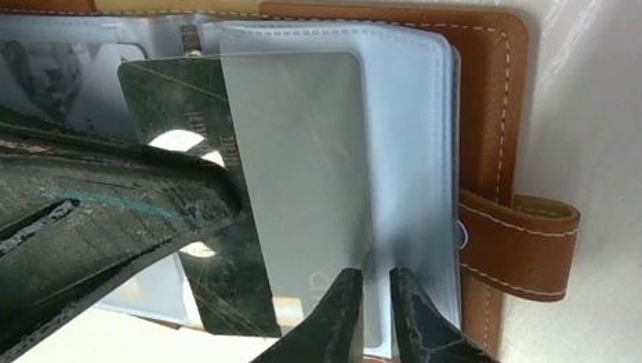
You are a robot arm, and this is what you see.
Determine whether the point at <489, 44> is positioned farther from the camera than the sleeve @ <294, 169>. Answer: no
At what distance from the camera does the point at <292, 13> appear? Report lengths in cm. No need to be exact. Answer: about 13 cm
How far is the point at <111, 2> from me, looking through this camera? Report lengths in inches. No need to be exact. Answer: about 6 in
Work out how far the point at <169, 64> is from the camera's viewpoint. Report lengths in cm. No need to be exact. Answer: about 14 cm
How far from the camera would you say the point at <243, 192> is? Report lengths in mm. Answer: about 151 mm
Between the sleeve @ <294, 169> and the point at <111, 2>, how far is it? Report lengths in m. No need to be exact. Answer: about 0.06 m
